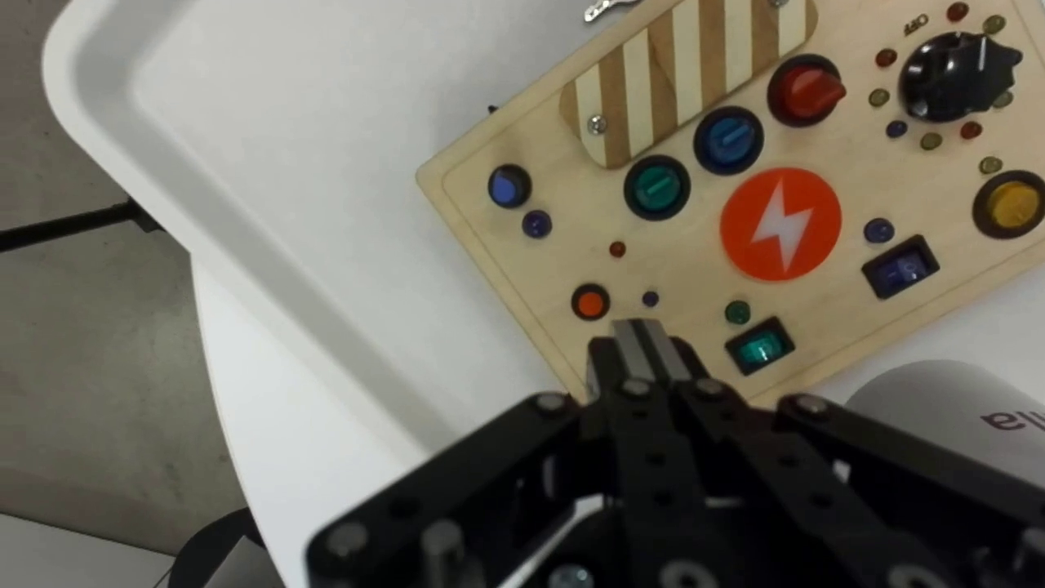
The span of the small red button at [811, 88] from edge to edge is 19mm.
